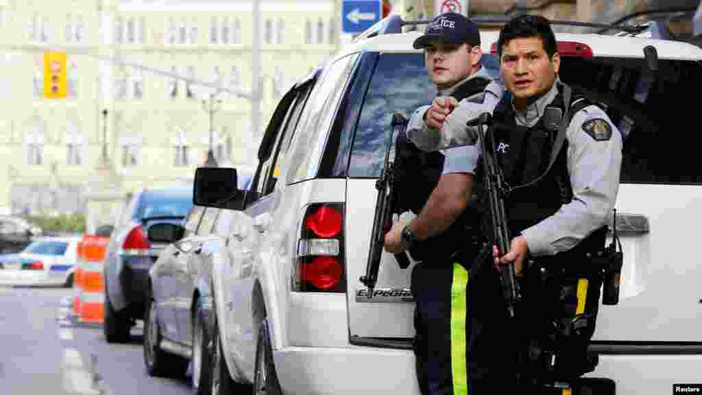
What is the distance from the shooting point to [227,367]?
57.8ft

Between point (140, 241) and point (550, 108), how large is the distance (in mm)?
24135

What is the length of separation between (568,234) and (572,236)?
0.02m

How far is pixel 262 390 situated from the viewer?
559 inches

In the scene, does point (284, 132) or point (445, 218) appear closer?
point (445, 218)

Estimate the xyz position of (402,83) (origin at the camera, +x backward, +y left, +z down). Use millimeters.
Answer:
(-12883, -187, -413)

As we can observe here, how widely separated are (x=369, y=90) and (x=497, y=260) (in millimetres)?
2216

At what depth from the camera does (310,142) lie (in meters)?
13.2

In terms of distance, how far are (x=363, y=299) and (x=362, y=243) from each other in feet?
0.65

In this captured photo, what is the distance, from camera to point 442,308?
37.3 ft

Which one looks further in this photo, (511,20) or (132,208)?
(132,208)

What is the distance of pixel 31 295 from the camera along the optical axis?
7519 cm

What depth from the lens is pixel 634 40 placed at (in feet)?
44.5

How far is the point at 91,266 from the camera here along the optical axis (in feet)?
145

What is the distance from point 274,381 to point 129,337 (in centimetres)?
2352

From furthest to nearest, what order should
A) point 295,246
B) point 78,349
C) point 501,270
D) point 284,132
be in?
point 78,349 → point 284,132 → point 295,246 → point 501,270

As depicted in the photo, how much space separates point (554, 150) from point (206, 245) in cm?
918

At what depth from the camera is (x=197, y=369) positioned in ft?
68.5

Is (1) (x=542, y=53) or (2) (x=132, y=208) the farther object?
(2) (x=132, y=208)

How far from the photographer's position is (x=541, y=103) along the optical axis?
11.1 m

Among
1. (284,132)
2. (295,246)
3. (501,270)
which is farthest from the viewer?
(284,132)

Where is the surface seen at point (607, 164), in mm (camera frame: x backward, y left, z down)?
(-10734, -773, -98)

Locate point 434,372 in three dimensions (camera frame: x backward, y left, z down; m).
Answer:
(-11.50, -0.27, 0.56)
